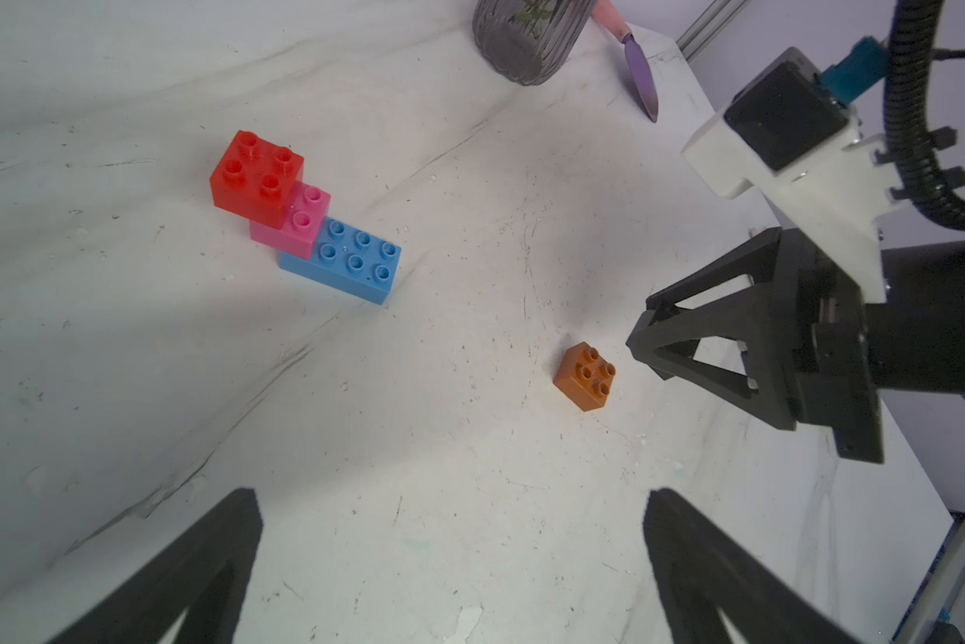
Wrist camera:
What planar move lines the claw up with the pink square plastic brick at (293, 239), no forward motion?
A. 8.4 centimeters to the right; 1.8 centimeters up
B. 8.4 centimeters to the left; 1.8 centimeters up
B
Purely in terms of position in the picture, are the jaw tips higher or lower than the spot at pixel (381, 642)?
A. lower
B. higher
B
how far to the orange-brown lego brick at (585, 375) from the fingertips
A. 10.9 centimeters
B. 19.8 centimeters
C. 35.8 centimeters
B
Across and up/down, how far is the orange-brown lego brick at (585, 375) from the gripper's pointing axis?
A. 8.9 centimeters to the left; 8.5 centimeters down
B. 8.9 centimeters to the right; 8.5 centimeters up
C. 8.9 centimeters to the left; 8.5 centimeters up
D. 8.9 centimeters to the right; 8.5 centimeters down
D
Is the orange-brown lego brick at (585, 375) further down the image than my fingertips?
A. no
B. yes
A
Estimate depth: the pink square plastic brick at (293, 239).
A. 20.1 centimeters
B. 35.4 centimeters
A
